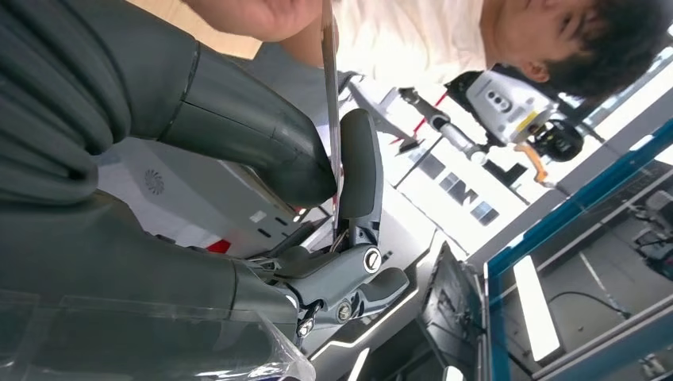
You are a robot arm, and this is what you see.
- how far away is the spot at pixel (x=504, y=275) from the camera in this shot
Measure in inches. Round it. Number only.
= 168
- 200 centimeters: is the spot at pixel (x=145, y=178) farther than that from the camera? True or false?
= false
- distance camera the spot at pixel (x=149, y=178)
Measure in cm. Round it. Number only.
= 116
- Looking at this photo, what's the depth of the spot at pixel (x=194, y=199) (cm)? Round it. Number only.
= 111
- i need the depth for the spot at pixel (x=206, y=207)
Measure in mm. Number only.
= 1104
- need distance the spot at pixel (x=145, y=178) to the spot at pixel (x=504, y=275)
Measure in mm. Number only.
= 4276
